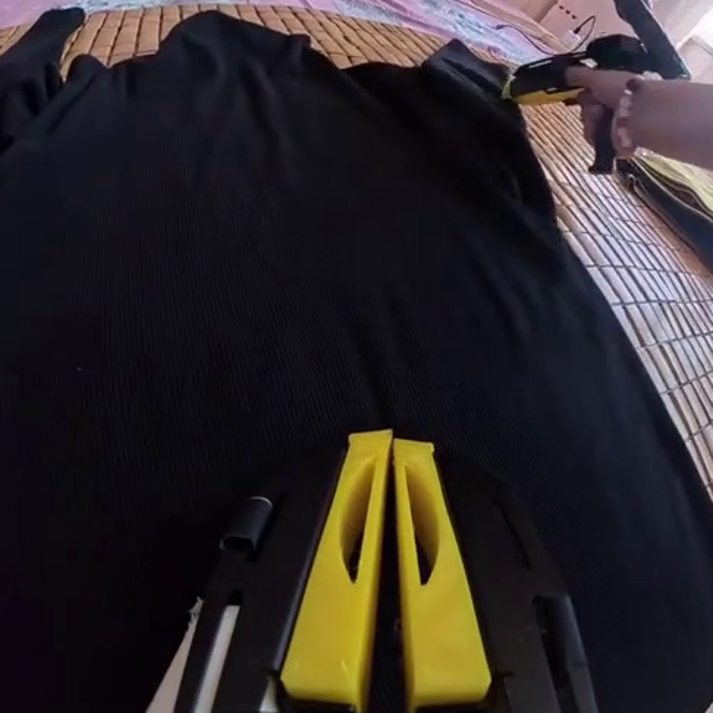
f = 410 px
Query: Quick check: how far is point (181,448) from point (480,398)? Answer in mm. A rough figure will do.
Result: 130
Query: Checking: how far is point (486,141) from point (231,627)? Answer in mm. A rough figure will do.
Result: 342
Query: What depth does the camera see point (184,241) at? Answer in mm. A rough figure will do.
Result: 186
Query: Under 300 mm from the camera, point (181,448)? True or false?
Result: True
Query: Point (486,141) closer than 500 mm to the lens? True or false?
Result: True
